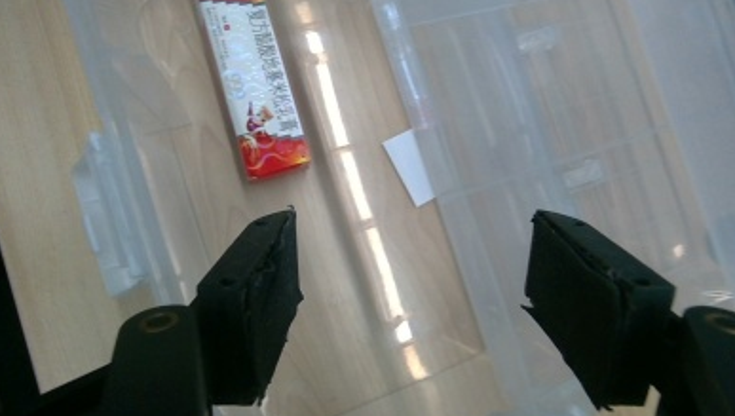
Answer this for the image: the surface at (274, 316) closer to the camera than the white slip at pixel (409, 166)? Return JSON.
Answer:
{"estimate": true}
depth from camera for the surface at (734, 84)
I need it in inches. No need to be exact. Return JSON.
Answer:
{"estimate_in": 14}
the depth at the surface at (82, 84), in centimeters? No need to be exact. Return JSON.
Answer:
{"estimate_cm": 27}
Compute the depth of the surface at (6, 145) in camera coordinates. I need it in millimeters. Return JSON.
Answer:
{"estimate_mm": 254}
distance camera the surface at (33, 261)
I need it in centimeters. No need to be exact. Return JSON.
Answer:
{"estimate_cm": 25}
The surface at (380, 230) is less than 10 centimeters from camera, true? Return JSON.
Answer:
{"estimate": false}
